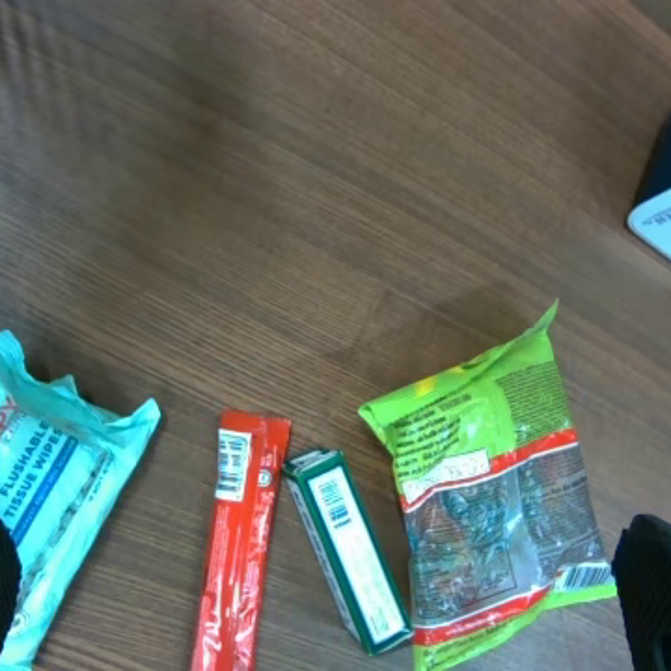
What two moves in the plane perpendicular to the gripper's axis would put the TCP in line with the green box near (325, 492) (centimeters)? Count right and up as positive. 0.3, -11.4
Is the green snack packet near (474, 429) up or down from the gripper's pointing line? down
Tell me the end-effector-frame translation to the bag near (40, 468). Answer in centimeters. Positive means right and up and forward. -11.2, -8.2, 12.2
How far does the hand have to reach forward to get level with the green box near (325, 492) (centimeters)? 14.7
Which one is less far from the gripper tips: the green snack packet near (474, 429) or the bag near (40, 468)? bag
